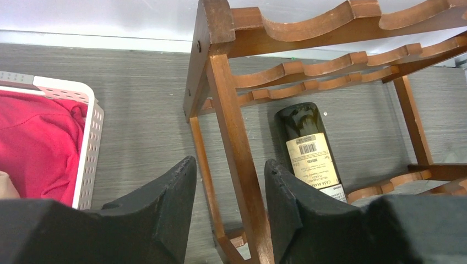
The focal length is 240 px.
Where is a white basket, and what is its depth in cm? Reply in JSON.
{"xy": [52, 88], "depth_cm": 27.6}
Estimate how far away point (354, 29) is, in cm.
18.2
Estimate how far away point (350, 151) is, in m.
0.453
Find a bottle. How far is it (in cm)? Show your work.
Pixel: (305, 146)
Endpoints: (286, 163), (330, 150)
Span in the image = sqrt((330 - 286)^2 + (163 - 150)^2) = 46 px
True span ≈ 6.7 cm
Distance from the camera = focal length * true span / span in the image = 240 * 6.7 / 46 = 35.0 cm
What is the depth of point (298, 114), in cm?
36.4
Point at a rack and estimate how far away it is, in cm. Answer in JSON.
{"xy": [235, 34], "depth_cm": 14.7}
